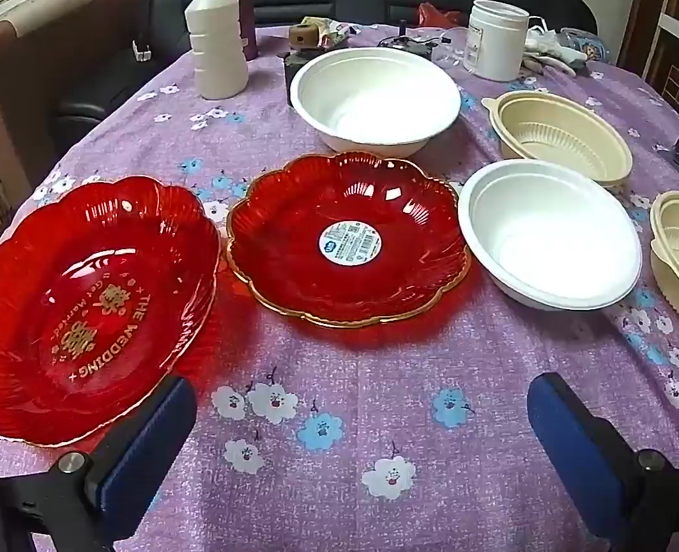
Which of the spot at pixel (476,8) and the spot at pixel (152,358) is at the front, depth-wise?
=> The spot at pixel (152,358).
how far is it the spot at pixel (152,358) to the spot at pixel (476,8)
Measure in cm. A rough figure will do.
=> 56 cm.
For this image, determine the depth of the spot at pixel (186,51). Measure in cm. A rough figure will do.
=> 134 cm.
